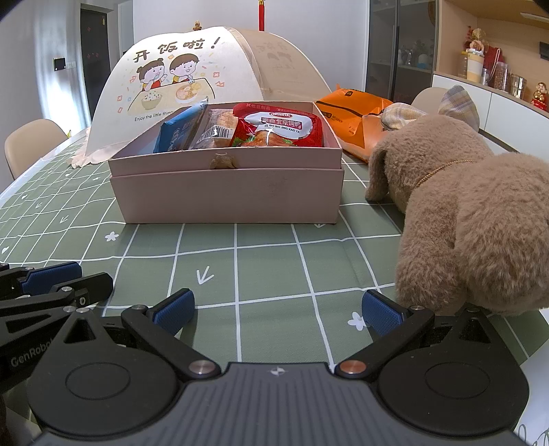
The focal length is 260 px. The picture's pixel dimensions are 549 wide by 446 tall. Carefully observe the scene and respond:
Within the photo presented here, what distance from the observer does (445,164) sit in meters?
0.147

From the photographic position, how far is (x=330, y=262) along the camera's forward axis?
0.596 ft

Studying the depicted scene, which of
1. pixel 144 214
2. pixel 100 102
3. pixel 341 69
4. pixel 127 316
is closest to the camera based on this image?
pixel 127 316

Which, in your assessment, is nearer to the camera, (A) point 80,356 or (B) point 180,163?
(A) point 80,356

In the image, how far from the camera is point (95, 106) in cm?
249.2

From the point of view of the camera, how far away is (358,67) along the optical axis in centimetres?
168.0

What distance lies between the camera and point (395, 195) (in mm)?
202

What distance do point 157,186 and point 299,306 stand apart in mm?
148

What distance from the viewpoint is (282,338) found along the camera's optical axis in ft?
0.442

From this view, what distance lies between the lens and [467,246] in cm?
8.7

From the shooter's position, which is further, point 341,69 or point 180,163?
point 341,69

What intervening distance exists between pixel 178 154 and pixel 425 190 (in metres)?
0.180

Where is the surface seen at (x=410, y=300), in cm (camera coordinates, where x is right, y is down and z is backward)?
(7.4, 3.8, -12.5)

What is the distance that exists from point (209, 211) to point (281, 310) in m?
0.108

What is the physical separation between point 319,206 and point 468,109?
0.619ft

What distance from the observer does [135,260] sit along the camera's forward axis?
0.597 feet

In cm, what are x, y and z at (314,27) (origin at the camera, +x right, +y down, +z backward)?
(27.6, -153.9, -146.1)

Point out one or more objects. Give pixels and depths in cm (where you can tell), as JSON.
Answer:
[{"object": "bread packet", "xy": [216, 132], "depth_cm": 23.6}, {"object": "brown plush dog", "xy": [463, 220], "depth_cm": 9.5}, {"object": "pink box", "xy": [226, 196], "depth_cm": 20.2}, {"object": "orange bag", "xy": [355, 117]}, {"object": "blue snack pack", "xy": [180, 132], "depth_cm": 22.5}, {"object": "red packet", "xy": [280, 125], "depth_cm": 24.0}]
